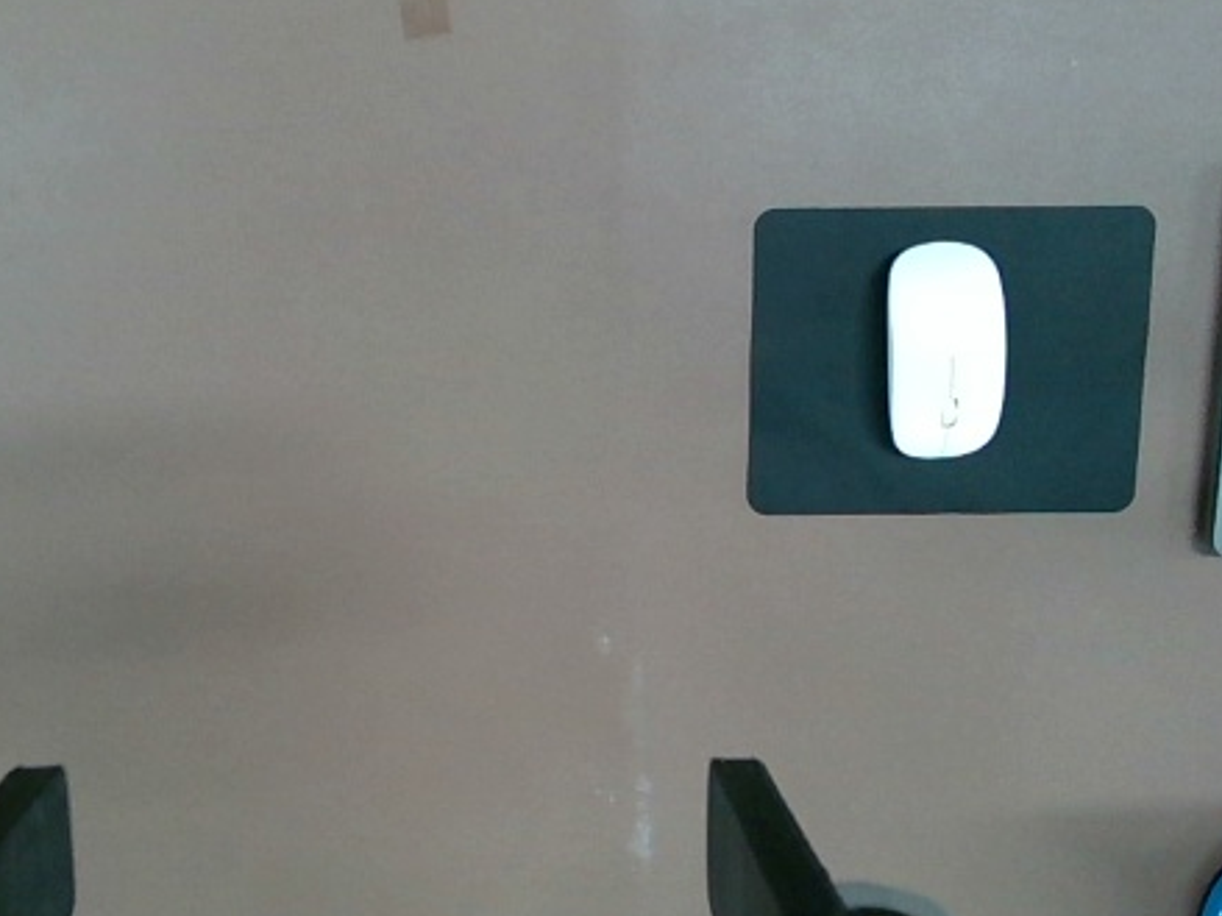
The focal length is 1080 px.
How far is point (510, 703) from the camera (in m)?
0.598
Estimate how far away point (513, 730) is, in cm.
60.1
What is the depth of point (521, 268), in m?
0.564
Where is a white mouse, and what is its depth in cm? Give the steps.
Pixel: (945, 290)
Endpoints: (947, 243), (947, 458)
Size in pixels = 458 − 243 = 215 px
Real size ≈ 11.0 cm
Distance from the camera = focal length × real size / size in pixels = 1080 × 11.0 / 215 = 55.3 cm
